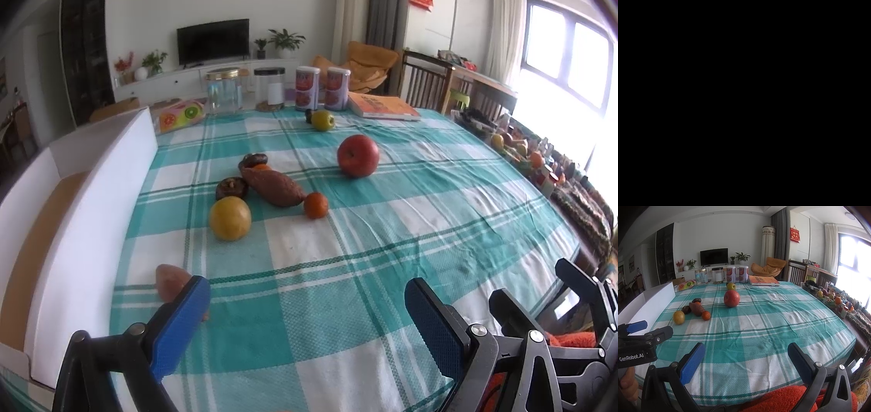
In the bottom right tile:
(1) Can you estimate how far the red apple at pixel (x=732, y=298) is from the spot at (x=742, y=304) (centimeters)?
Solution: Taking depth into account, the spot at (x=742, y=304) and the red apple at pixel (x=732, y=298) are 7.4 cm apart.
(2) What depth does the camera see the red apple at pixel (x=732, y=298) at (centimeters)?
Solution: Looking through the camera, the red apple at pixel (x=732, y=298) is about 35.2 cm away.
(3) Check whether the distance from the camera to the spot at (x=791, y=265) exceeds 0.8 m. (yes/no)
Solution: yes
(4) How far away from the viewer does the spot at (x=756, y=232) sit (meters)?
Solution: From the lens, the spot at (x=756, y=232) is about 2.187 m away.
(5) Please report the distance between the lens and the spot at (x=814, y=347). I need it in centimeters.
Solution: The camera sees the spot at (x=814, y=347) at a depth of 22.2 cm.
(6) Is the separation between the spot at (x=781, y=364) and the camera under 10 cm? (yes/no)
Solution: no
